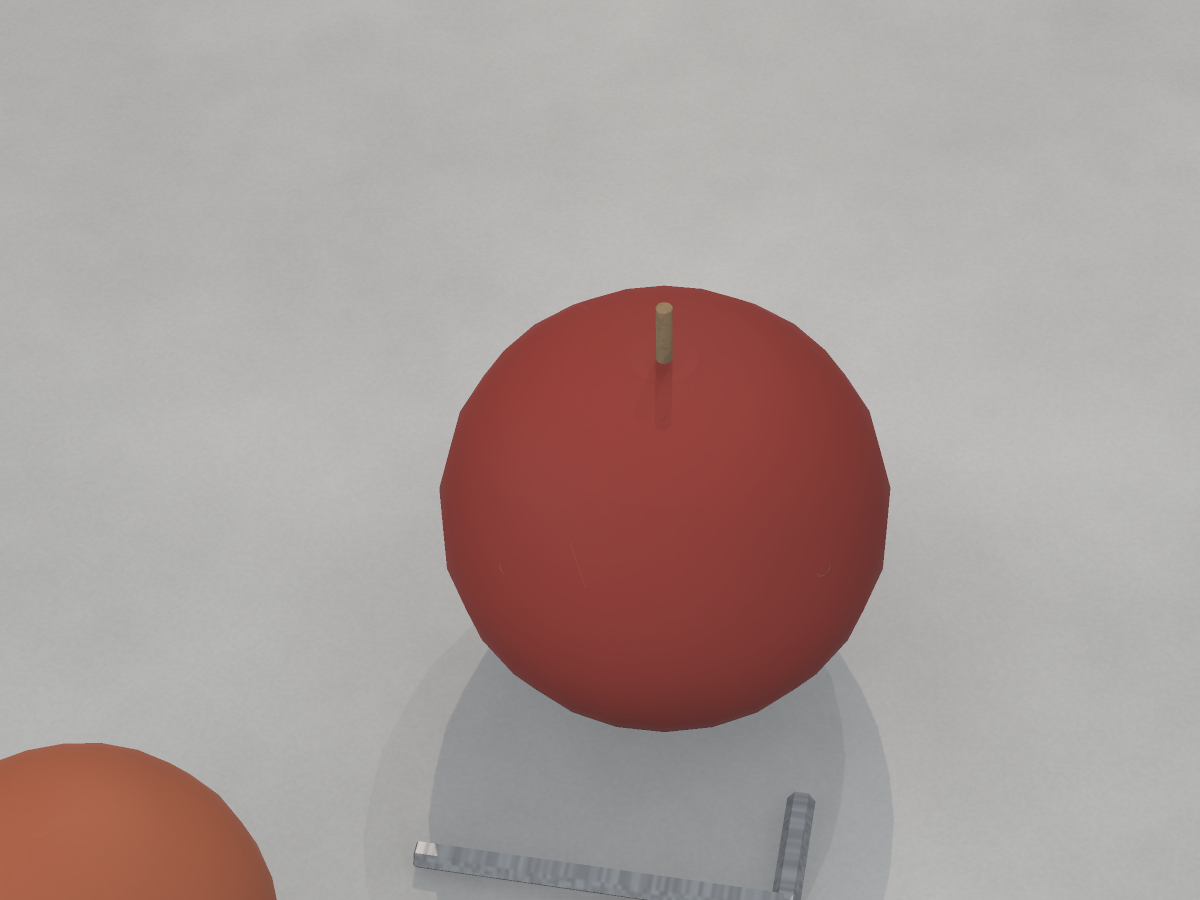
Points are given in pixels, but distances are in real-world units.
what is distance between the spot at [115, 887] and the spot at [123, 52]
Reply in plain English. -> The estimated distance from the spot at [123, 52] to the spot at [115, 887] is 260 mm.
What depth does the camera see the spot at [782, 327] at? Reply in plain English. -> Along the camera's viewing axis, the spot at [782, 327] is 380 mm out.
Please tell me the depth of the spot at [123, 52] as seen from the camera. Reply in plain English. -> Relative to the camera, the spot at [123, 52] sits at a depth of 531 mm.
